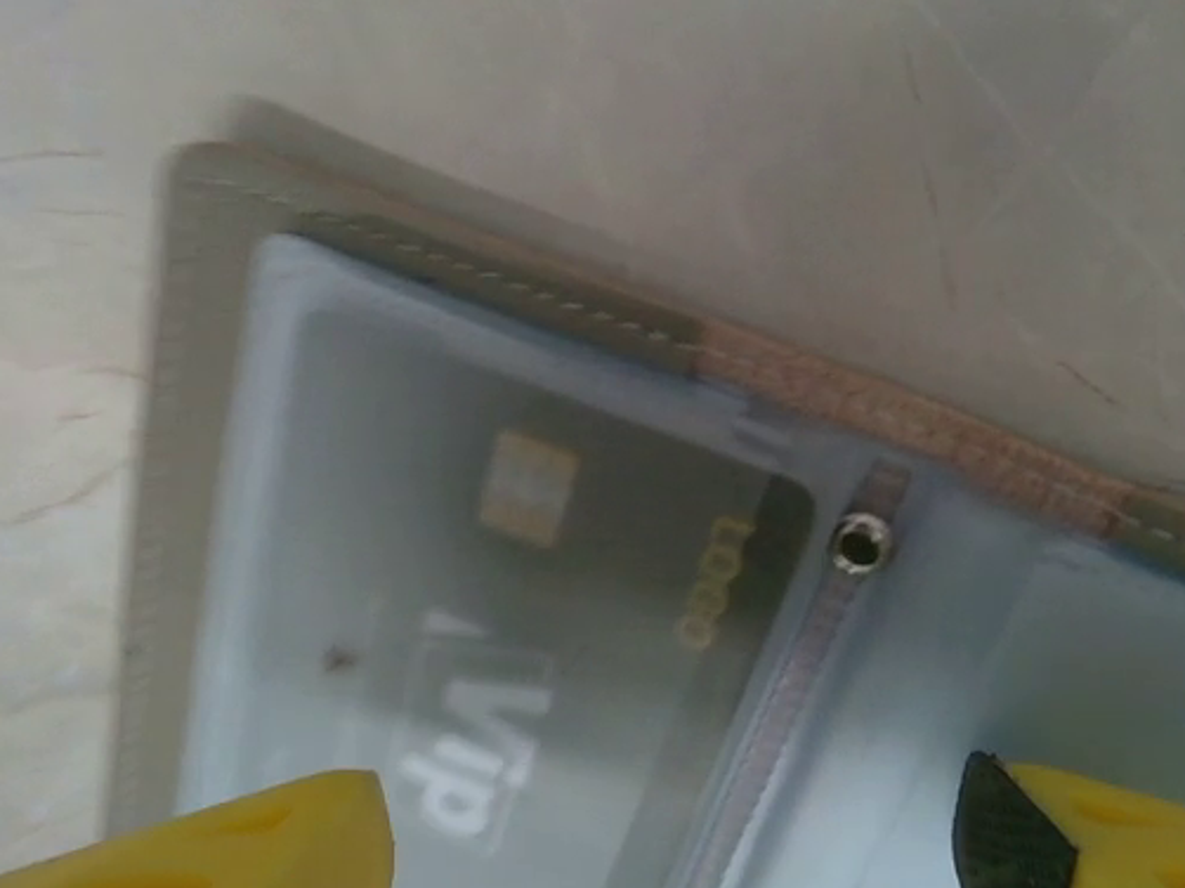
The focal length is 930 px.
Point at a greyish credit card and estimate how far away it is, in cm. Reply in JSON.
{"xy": [518, 593], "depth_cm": 9.9}
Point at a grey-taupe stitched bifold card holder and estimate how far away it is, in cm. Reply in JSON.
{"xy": [664, 603], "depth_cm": 9.7}
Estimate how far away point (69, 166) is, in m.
0.108
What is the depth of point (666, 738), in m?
0.103
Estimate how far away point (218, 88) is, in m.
0.101
